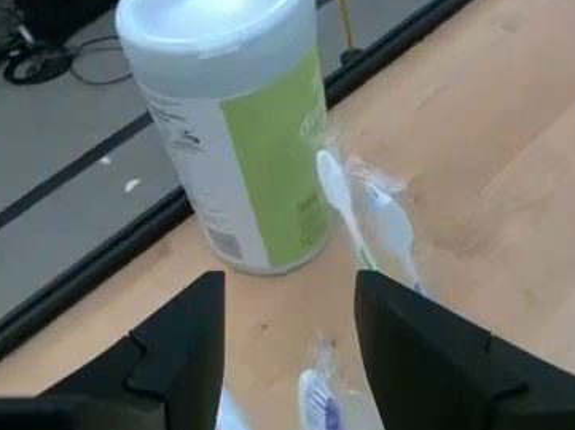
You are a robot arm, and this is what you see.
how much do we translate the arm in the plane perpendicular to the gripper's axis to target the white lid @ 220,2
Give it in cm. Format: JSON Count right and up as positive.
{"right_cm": -2, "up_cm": 6}
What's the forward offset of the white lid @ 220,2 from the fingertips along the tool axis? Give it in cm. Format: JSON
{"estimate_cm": 18}
